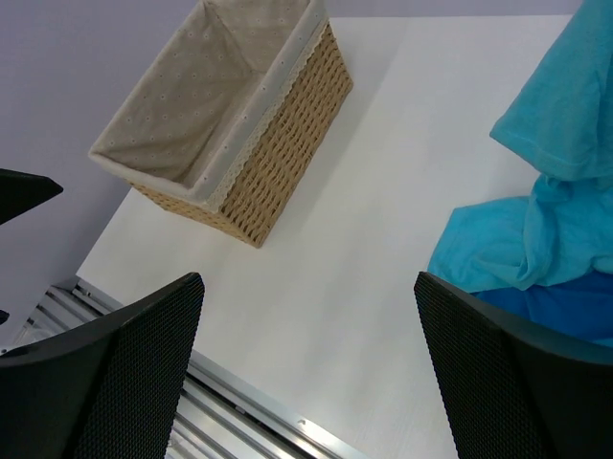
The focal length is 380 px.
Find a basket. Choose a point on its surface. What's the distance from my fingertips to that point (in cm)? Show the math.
Where the fingertips would meet: pixel (305, 282), depth ≈ 14.9 cm
Basket: pixel (287, 143), depth ≈ 57.2 cm
Forward = object depth - fingertip depth = 57.2 - 14.9 = 42.3 cm
Right of the fingertips ≈ -3.2 cm
Down from the fingertips ≈ -15.6 cm
Total distance = sqrt(forward^2 + right^2 + down^2) = sqrt(42.3^2 + (-3.2)^2 + (-15.6)^2) = 45.2 cm
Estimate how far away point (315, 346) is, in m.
0.501
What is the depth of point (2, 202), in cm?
23.0
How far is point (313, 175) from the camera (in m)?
0.627
